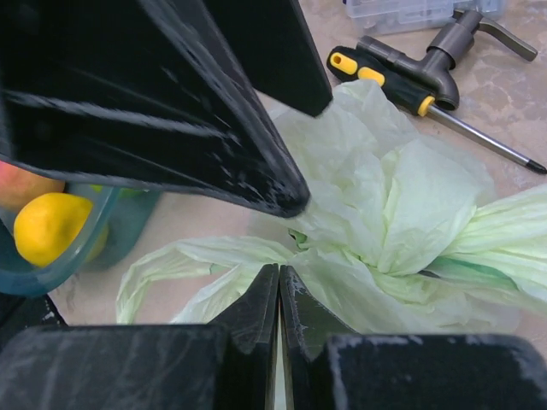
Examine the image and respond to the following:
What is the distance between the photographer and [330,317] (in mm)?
89

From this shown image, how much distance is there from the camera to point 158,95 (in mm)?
91

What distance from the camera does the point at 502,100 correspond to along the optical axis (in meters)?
0.291

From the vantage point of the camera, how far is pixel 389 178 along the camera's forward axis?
0.477ft

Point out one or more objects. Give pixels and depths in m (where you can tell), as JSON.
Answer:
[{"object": "loop handle", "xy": [172, 260]}, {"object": "black-and-yellow screwdriver", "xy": [428, 94], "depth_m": 0.295}, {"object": "bag", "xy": [394, 213], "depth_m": 0.137}]

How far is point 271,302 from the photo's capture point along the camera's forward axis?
0.099 metres

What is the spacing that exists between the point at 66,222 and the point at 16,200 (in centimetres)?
9.3

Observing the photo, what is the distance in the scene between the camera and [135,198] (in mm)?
373

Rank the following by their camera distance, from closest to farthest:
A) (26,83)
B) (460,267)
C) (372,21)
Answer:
(26,83)
(460,267)
(372,21)

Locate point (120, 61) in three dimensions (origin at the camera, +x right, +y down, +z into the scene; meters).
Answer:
(-0.035, -0.033, 0.086)

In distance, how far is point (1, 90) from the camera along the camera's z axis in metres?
0.079

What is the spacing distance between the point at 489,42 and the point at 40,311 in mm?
496

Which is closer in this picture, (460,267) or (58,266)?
(460,267)

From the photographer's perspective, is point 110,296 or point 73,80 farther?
point 110,296

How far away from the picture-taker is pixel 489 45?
1.015 ft

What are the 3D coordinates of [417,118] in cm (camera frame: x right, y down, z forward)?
(12.2, -7.3, 31.0)

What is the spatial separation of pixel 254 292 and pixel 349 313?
0.181 feet

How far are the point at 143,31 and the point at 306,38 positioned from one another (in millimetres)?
74
